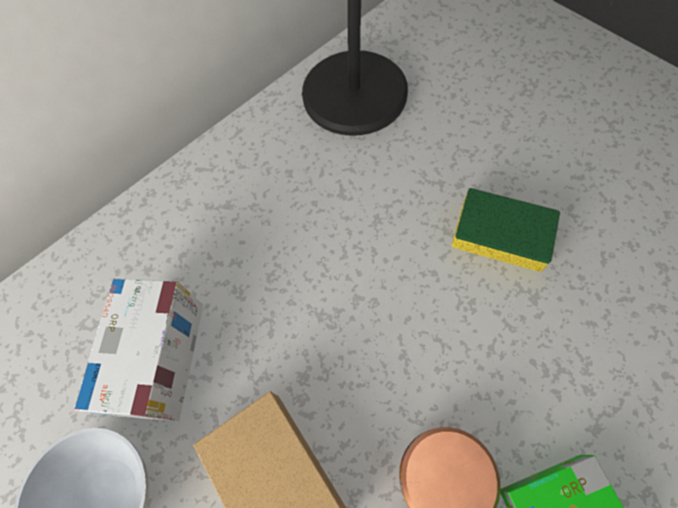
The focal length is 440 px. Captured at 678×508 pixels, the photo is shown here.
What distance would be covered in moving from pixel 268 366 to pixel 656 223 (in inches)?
18.21

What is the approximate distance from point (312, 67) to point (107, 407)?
49.7 centimetres

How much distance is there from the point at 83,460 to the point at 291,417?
202 mm

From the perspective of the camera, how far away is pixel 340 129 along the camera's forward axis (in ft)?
1.861

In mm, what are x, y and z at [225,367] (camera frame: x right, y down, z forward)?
(-119, 119, 467)

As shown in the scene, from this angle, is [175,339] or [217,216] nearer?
[175,339]

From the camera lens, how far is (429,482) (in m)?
0.382

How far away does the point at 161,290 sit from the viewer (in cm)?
42.5

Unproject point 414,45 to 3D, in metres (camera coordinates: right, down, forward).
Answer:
(0.109, -0.300, 0.638)

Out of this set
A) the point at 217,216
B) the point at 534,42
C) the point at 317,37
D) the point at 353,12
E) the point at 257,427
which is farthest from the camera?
the point at 317,37

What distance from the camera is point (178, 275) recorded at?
1.681 feet

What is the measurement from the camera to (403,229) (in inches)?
20.48

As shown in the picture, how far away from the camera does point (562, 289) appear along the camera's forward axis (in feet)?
1.576

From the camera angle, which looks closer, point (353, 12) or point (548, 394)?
point (548, 394)

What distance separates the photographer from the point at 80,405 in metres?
0.386

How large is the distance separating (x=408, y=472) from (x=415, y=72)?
0.501 metres

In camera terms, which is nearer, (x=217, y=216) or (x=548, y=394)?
(x=548, y=394)

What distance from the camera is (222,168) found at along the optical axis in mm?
570

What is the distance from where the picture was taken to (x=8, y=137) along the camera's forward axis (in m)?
0.488

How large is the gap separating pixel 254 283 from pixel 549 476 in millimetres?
341

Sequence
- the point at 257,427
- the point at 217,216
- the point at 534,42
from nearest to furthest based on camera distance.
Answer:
1. the point at 257,427
2. the point at 217,216
3. the point at 534,42

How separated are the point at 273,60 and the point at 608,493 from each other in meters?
0.682

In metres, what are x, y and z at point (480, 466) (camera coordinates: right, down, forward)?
(0.123, 0.184, 0.385)
